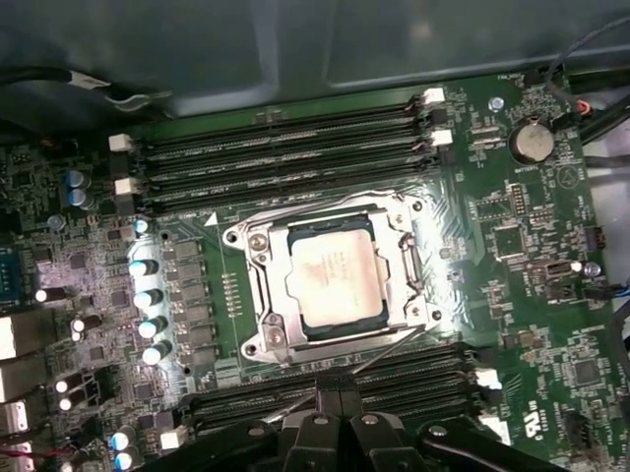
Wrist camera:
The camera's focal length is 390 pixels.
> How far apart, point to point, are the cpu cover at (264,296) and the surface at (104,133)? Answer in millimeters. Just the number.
112
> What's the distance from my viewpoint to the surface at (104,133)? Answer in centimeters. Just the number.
19.1
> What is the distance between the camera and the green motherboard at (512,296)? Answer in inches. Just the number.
7.9
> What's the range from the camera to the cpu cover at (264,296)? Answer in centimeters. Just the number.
18.8
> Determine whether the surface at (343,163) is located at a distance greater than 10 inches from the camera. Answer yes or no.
No.
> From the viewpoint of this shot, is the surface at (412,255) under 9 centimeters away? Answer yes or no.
No.
